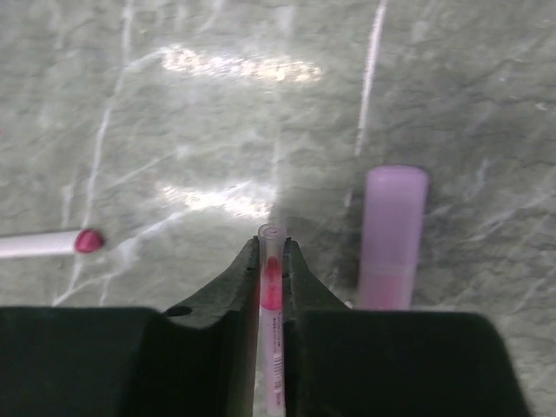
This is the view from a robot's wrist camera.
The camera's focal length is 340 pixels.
Would shifting the gripper slightly rightward, as seen by the camera, bring it nearer to the purple pen at 396,187?
Yes
If the purple pen at 396,187 slid a bit leftward in the camera's view, would the room between it and the gripper become smaller or larger?
Smaller
Sliding the pink pen at 271,234 away from the pink cap at 89,241? Push it right or left, as the camera sees it?
Right
If x increases rightward in the image, is the image x of the pink cap at 89,241 minus the image x of the pink pen at 271,234 negative or positive?
Negative
